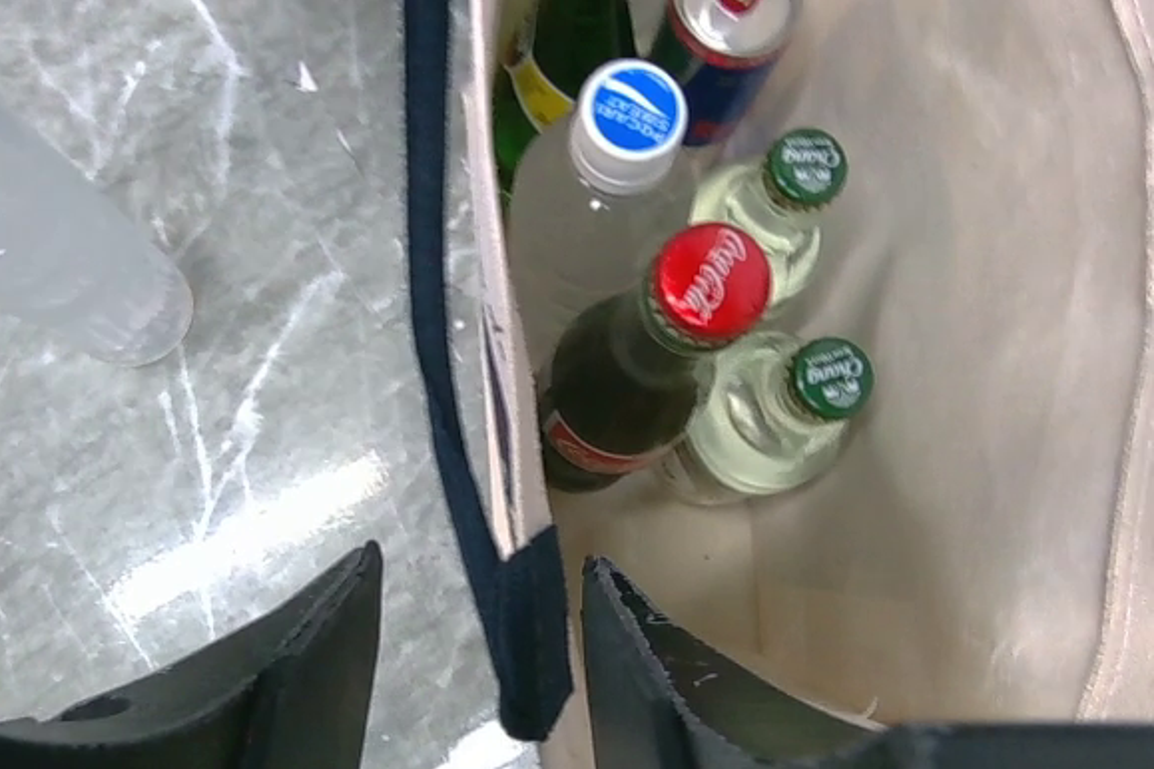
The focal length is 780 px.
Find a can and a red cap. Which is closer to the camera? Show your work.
Can: at (722, 42), depth ≈ 29.9 cm
Red cap: at (712, 281), depth ≈ 17.1 cm
Comparison: 17.1 < 29.9
Closer to the camera: red cap
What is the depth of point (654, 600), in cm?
40.1
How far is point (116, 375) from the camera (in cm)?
40.7
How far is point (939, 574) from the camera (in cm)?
25.1
